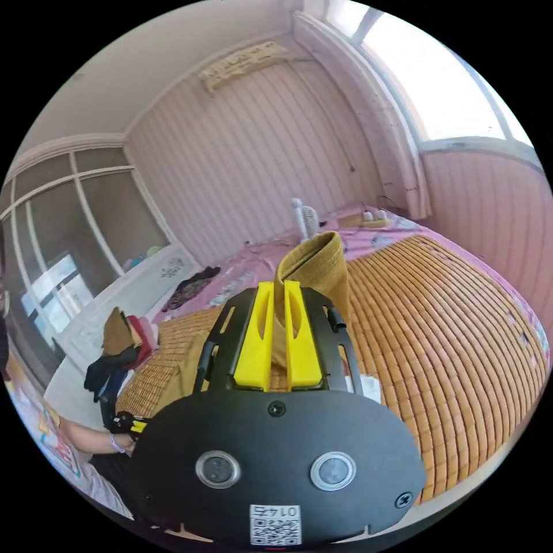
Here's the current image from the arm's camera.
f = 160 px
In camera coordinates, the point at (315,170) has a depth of 1.37 metres.
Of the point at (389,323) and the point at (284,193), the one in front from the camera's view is the point at (389,323).
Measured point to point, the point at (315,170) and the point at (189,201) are 1.46 metres apart.
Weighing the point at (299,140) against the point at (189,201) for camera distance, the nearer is the point at (299,140).
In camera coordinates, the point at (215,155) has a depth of 1.35 metres.
